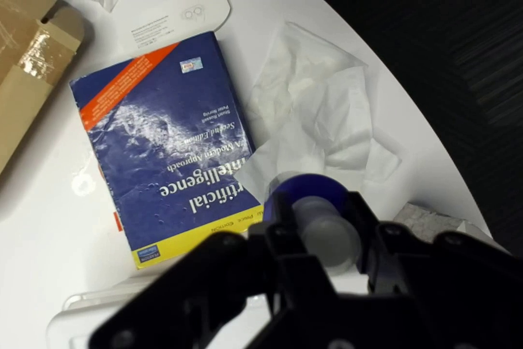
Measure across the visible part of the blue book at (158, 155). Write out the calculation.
Real size ≈ 17.9 cm
Opposite edges: (104, 175), (244, 125)
Size in pixels = √((244 − 104)² + (175 − 125)²) = 149 px
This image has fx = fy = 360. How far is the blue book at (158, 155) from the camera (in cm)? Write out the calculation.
Distance from the camera = focal length × real size ÷ size in pixels = 360 × 17.9 ÷ 149 = 43.2 cm
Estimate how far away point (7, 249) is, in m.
0.474
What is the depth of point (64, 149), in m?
0.467
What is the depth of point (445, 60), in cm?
123.6
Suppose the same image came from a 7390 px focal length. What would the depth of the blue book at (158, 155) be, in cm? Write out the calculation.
Distance from the camera = focal length × real size ÷ size in pixels = 7390 × 17.9 ÷ 149 = 887.8 cm
